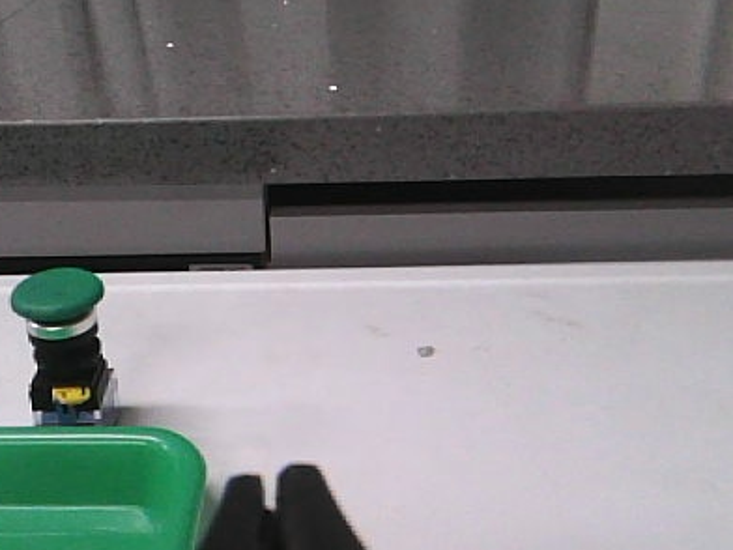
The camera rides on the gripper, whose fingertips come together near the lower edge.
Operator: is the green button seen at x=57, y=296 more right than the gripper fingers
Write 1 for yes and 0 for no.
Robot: 0
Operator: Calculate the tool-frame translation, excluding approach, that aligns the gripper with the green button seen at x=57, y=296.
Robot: left 9.0 cm / down 6.4 cm
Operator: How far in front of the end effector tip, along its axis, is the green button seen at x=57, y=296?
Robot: approx. 25.3 cm
